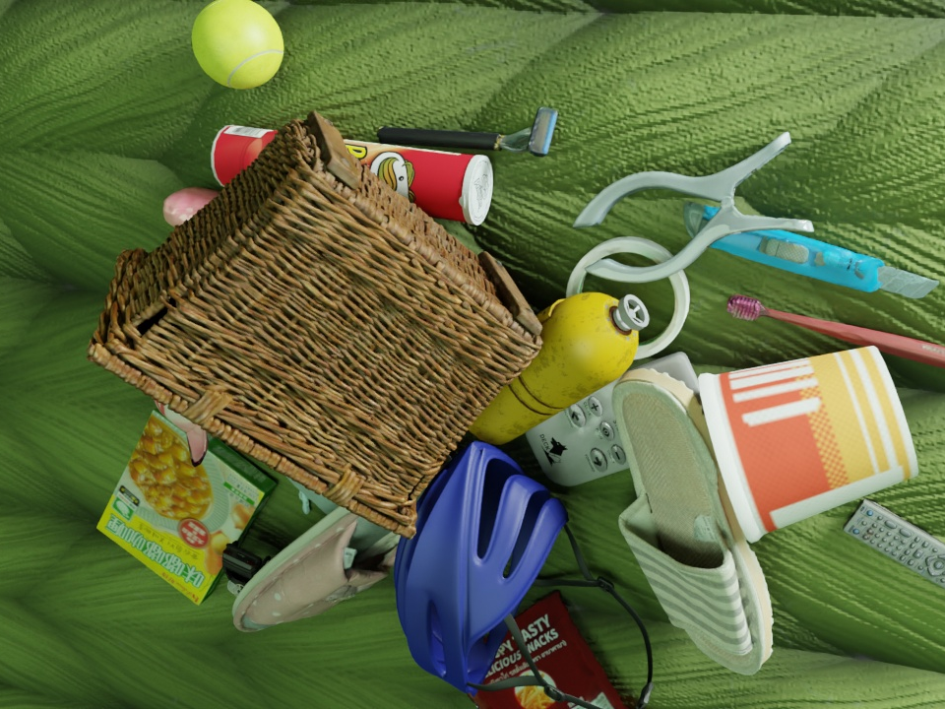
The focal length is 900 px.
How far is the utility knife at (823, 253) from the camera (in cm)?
64.5
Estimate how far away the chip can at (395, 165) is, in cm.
69.8
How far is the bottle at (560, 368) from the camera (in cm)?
67.5
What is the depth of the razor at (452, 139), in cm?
68.2
